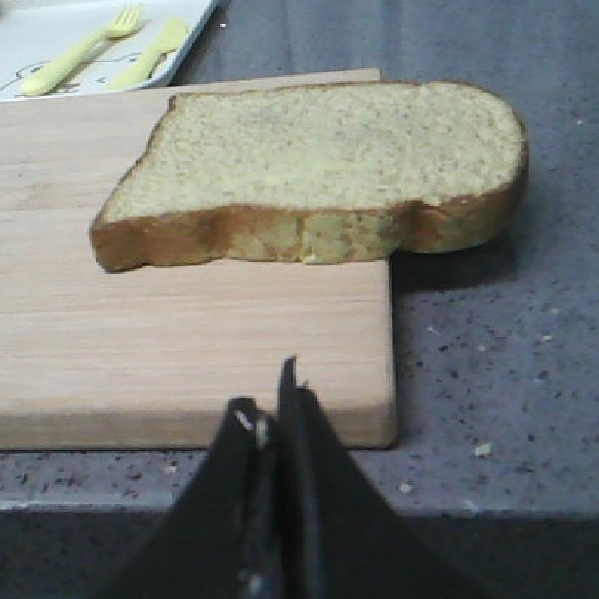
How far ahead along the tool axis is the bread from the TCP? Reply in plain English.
That'd be 14.7 centimeters.
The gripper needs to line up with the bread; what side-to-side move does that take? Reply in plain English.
Estimate: 2.2 centimeters to the right.
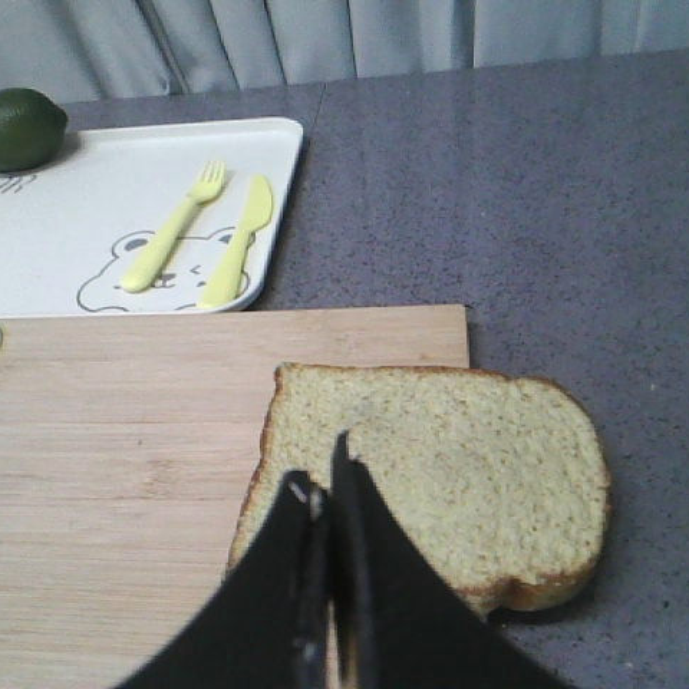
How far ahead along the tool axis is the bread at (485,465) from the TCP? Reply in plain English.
That'd be 15.2 centimeters.
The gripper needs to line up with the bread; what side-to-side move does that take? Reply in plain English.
Estimate: 6.6 centimeters to the right.
